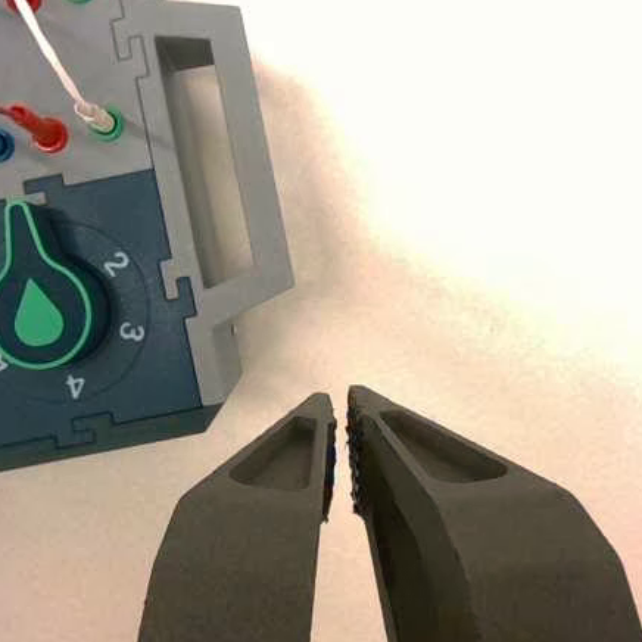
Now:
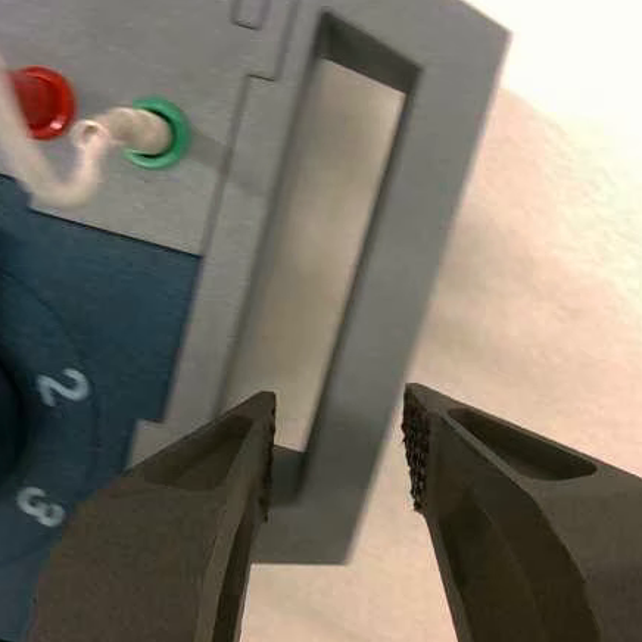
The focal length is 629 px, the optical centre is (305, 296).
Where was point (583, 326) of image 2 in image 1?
[462, 314]
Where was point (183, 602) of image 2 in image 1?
on the gripper
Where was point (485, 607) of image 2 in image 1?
on the gripper
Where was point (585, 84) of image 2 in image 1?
[452, 170]
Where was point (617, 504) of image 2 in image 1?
on the gripper
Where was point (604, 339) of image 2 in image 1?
[476, 322]
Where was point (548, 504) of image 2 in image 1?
on the gripper
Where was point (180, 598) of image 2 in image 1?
on the gripper
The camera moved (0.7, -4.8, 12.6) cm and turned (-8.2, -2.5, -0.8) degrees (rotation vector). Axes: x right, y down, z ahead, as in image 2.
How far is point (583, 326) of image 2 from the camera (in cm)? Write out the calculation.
Same point in image 1: (462, 314)
Lens distortion: small
Corrected for the turn = (462, 314) rotated by (8.2, 2.5, 0.8) degrees = (493, 226)
Disparity in y = 226 - 326 = -100 px
Pixels from centre = 226 - 296 = -70 px
Depth = (focal length · move down - pixels from centre · move ahead) / disparity = (629 · (-4.8) - (-70) · 12.6) / (-100) = (-3019.2 - (-882)) / (-100) = -2137.2 / (-100) = 21.4 cm
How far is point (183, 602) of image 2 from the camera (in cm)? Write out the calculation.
Same point in image 1: it moves with the camera, so can't triangulate
Estimated depth ≈ 6.9 cm
